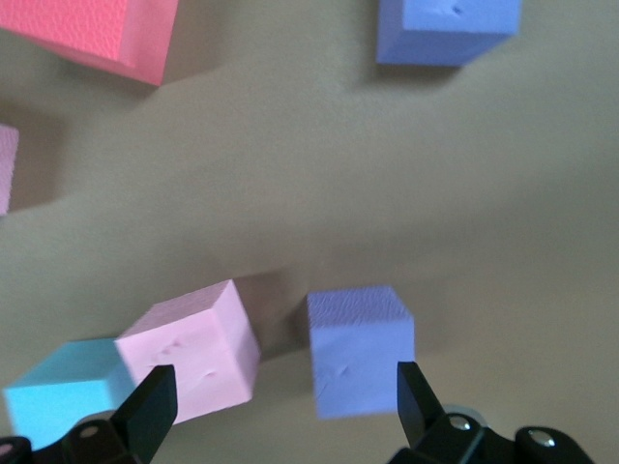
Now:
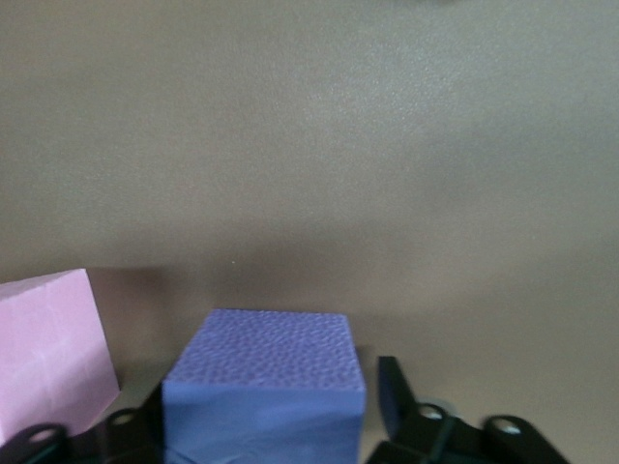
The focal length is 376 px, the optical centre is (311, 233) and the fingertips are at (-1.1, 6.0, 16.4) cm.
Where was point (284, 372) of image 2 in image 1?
[368, 317]
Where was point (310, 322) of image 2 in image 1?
[371, 292]
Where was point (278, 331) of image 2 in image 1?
[354, 299]
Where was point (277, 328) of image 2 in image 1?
[352, 297]
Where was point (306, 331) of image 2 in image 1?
[370, 297]
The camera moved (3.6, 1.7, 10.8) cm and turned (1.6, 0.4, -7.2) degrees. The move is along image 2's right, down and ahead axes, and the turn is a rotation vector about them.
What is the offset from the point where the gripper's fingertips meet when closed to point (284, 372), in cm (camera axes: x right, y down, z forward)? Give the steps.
Match in image 1: (368, 317)
Lens distortion: small
Corrected for the turn = (368, 317) rotated by (-1.6, -0.4, 7.2) degrees = (354, 334)
Parallax in x = 354 - 284 = 70 px
Pixels from centre = 354 - 311 = 43 px
Depth = (focal length * move right - pixels from centre * move ahead) / parallax = (376 * 3.6 - 43 * 10.8) / 70 = (1353.6 - 464.4) / 70 = 889.2 / 70 = 12.7 cm
Right of the camera = (x - centre x) * depth / focal length = (284 - 311) * 12.7 / 376 = -0.9 cm
Down from the camera = (y - centre y) * depth / focal length = (372 - 233) * 12.7 / 376 = 4.7 cm
Offset = (right, down, depth) - fingertips = (-0.9, 4.7, 12.7) - (-1.1, 6.0, 16.4) = (0.2, -1.3, -3.7) cm
Is that point where the fingertips would close? maybe
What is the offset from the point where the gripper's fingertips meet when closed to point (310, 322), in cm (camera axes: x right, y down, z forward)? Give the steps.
Match in image 1: (371, 292)
Lens distortion: small
Corrected for the turn = (371, 292) rotated by (-1.6, -0.4, 7.2) degrees = (360, 310)
Parallax in x = 360 - 310 = 50 px
Pixels from centre = 360 - 311 = 49 px
Depth = (focal length * move right - pixels from centre * move ahead) / parallax = (376 * 3.6 - 49 * 10.8) / 50 = (1353.6 - 529.2) / 50 = 824.4 / 50 = 16.5 cm
Right of the camera = (x - centre x) * depth / focal length = (310 - 311) * 16.5 / 376 = 0.0 cm
Down from the camera = (y - centre y) * depth / focal length = (322 - 233) * 16.5 / 376 = 3.9 cm
Offset = (right, down, depth) - fingertips = (0.0, 3.9, 16.5) - (-1.1, 6.0, 16.4) = (1.1, -2.1, 0.1) cm
Is that point where the fingertips would close? no
